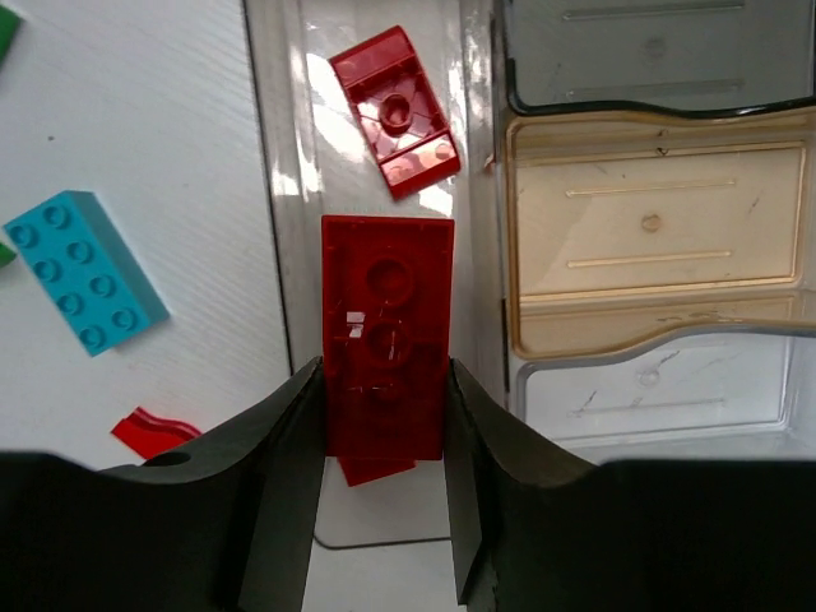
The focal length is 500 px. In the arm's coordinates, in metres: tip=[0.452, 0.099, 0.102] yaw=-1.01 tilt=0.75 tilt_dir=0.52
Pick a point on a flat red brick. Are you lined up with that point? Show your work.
Flat red brick: at (386, 295)
Going straight down, the gripper lands at: (387, 369)
Error right in the picture ≈ 0.000 m
Error up in the picture ≈ 0.025 m
Picture right, in the arm's axes = (cos(yaw), sin(yaw)) = (cos(-1.01), sin(-1.01)) = (0.532, -0.847)
Picture up, in the arm's axes = (-sin(yaw), cos(yaw)) = (0.847, 0.532)
Move = error right × picture right + error up × picture up = 0.000 × (0.532, -0.847) + 0.025 × (0.847, 0.532) = (0.021, 0.013) m
Target = tip + move = (0.452, 0.099) + (0.021, 0.013) = (0.473, 0.112) m
Distance to move = √(0.021² + 0.013²) = 0.025 m
Lined up (within 0.02 m)? 0.025 ≥ 0.02, so no
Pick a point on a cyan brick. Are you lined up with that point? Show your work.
Cyan brick: at (83, 270)
Going straight down, the gripper lands at: (387, 369)
Error right in the picture ≈ -0.125 m
Error up in the picture ≈ 0.024 m
Picture right, in the arm's axes = (cos(yaw), sin(yaw)) = (cos(-1.01), sin(-1.01)) = (0.532, -0.847)
Picture up, in the arm's axes = (-sin(yaw), cos(yaw)) = (0.847, 0.532)
Move = error right × picture right + error up × picture up = -0.125 × (0.532, -0.847) + 0.024 × (0.847, 0.532) = (-0.046, 0.119) m
Target = tip + move = (0.452, 0.099) + (-0.046, 0.119) = (0.406, 0.218) m
Distance to move = √((-0.046)² + 0.119²) = 0.128 m
Lined up (within 0.02 m)? 0.128 ≥ 0.02, so no
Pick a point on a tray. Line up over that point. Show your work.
Tray: at (652, 228)
Going straight down, the gripper lands at: (387, 369)
Error right in the picture ≈ 0.122 m
Error up in the picture ≈ 0.045 m
Picture right, in the arm's axes = (cos(yaw), sin(yaw)) = (cos(-1.01), sin(-1.01)) = (0.532, -0.847)
Picture up, in the arm's axes = (-sin(yaw), cos(yaw)) = (0.847, 0.532)
Move = error right × picture right + error up × picture up = 0.122 × (0.532, -0.847) + 0.045 × (0.847, 0.532) = (0.103, -0.079) m
Target = tip + move = (0.452, 0.099) + (0.103, -0.079) = (0.555, 0.020) m
Distance to move = √(0.103² + (-0.079)²) = 0.130 m
Lined up to begin with (within 0.02 m)? 0.130 ≥ 0.02, so no
